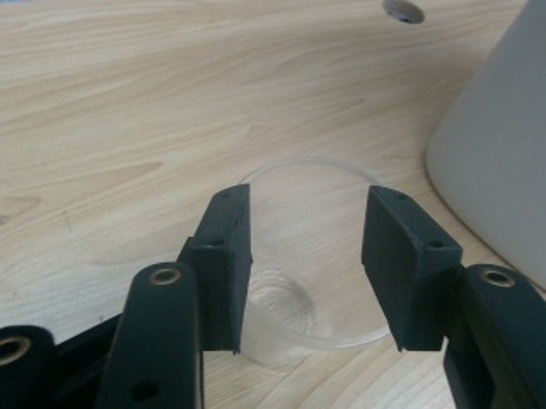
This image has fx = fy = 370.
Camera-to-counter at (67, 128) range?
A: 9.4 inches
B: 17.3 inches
A

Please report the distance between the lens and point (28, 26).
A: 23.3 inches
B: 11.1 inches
B

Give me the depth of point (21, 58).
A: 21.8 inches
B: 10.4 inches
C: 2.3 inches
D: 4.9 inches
B

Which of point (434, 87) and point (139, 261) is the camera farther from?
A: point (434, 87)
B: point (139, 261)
A

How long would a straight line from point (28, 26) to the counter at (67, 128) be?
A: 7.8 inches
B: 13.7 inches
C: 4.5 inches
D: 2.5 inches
C

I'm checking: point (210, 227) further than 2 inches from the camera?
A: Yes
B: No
A

